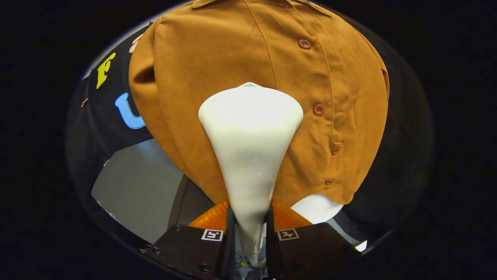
Measure the surface at x=196, y=140 to the brown shirt at x=233, y=58, straight line.
A) 23.0 cm B) 11.2 cm C) 47.1 cm
B)
If I drew a straight line from the surface at x=201, y=193 to the white steamer at x=250, y=132, how long would it be?
A) 10.0 cm B) 6.5 cm C) 15.5 cm D) 4.2 cm
C)
Checking: how far is the surface at x=154, y=162 from my camera right now?
A) 10.1 cm B) 19.5 cm C) 5.2 cm
B)
Determine whether the surface at x=196, y=140 is positioned farther from the camera than the brown shirt at x=233, y=58.
A) No B) Yes
B)
What's the camera's distance to the surface at x=298, y=197?
A) 63.4 cm B) 37.3 cm C) 21.9 cm D) 107.7 cm
C)
